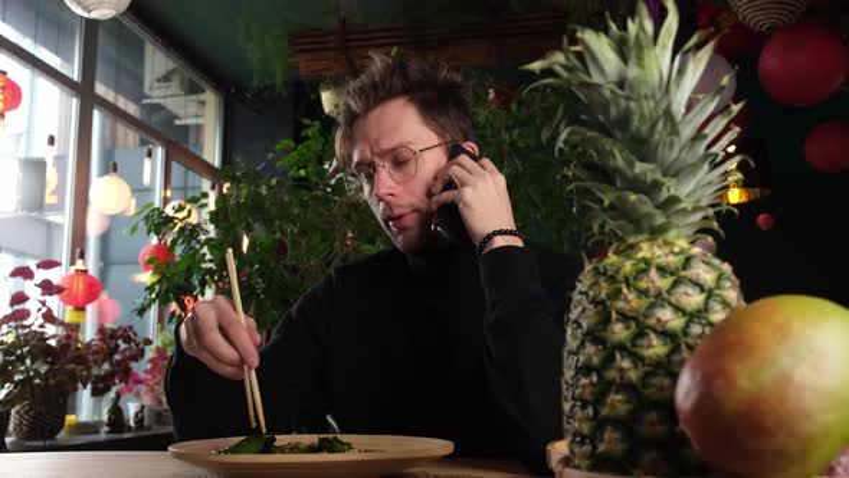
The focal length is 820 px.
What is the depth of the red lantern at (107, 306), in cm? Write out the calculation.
Opposite edges: (105, 291), (105, 325)
True size: about 28.3 cm
Size in pixels = 325 - 291 = 34 px
Distance = focal length * true size / size in pixels = 820 * 28.3 / 34 = 682.5 cm
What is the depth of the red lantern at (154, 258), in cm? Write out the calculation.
Opposite edges: (139, 263), (168, 248)
True size: about 23.7 cm
Size in pixels = sqrt((168 - 139)^2 + (263 - 248)^2) = 33 px
Distance = focal length * true size / size in pixels = 820 * 23.7 / 33 = 588.9 cm
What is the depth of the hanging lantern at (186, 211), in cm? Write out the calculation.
Opposite edges: (165, 205), (199, 220)
True size: about 18.5 cm
Size in pixels = sqrt((199 - 165)^2 + (220 - 205)^2) = 37 px
Distance = focal length * true size / size in pixels = 820 * 18.5 / 37 = 410.0 cm
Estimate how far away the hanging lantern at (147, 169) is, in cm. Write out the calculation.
Opposite edges: (148, 146), (146, 186)
True size: about 31.7 cm
Size in pixels = sqrt((148 - 146)^2 + (186 - 146)^2) = 40 px
Distance = focal length * true size / size in pixels = 820 * 31.7 / 40 = 649.9 cm
